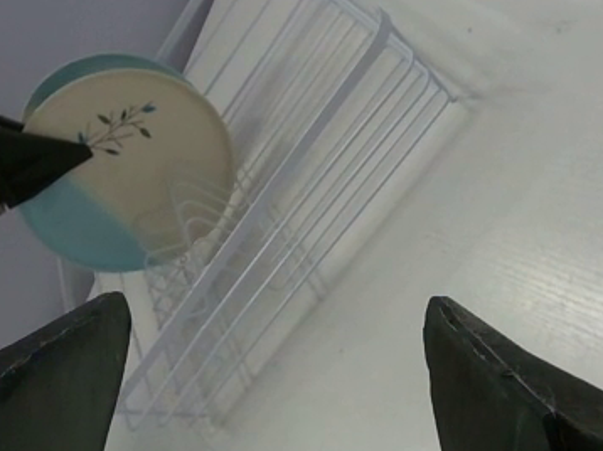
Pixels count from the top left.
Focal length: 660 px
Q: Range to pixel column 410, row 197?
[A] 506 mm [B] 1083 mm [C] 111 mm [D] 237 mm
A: [A] 506 mm
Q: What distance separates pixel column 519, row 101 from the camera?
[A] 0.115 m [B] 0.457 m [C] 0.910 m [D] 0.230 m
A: [B] 0.457 m
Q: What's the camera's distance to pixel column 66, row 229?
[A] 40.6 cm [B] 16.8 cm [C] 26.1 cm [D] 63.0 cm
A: [D] 63.0 cm
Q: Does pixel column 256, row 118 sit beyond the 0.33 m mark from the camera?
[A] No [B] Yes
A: [B] Yes
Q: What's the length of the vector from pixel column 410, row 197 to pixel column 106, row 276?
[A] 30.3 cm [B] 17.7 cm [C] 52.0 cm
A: [C] 52.0 cm
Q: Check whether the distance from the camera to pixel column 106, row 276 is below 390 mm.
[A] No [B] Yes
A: [A] No
